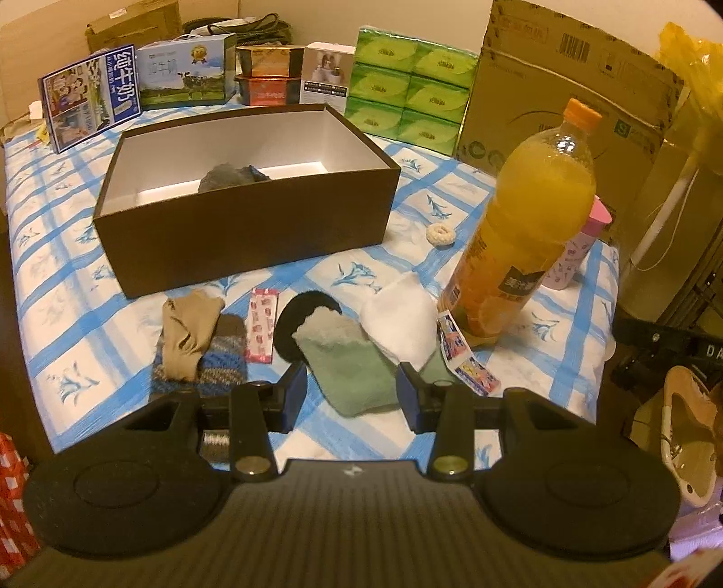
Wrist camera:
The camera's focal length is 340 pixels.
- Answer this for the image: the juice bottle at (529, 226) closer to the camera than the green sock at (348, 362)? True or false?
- true
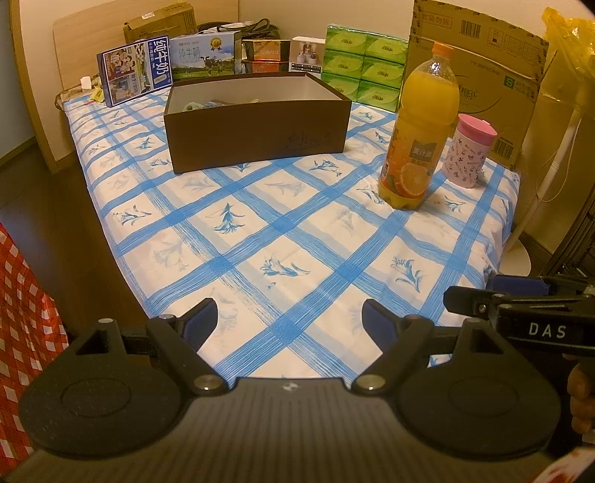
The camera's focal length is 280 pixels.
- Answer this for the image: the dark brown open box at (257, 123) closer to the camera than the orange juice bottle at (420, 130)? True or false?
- false
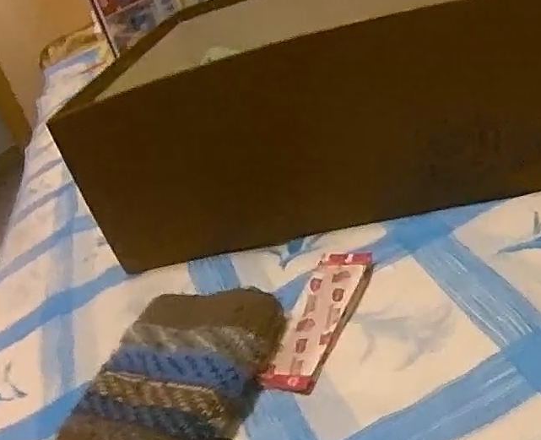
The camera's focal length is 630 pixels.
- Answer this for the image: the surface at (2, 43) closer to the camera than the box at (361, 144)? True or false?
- false
